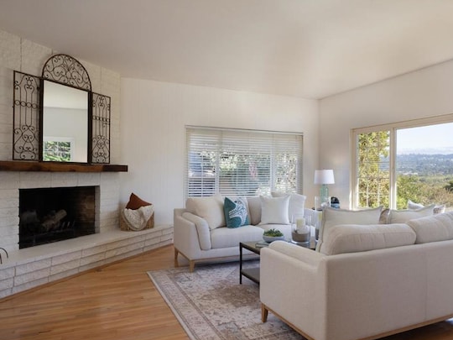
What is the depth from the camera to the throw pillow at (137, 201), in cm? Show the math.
Edge pixels: (130, 193), (150, 205)
Actual span across the line of sight ~ 33.8 cm
Apparent span = sqrt((150 - 130)**2 + (205 - 193)**2) = 23 px
Focal length ~ 370 px
Distance from the camera = focal length * actual span / apparent span = 370 * 33.8 / 23 = 543.7 cm
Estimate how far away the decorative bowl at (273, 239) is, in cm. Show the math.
Edge pixels: (262, 239), (284, 239)
Actual span across the line of sight ~ 23.3 cm
Apparent span = 284 - 262 = 22 px
Distance from the camera = focal length * actual span / apparent span = 370 * 23.3 / 22 = 391.9 cm
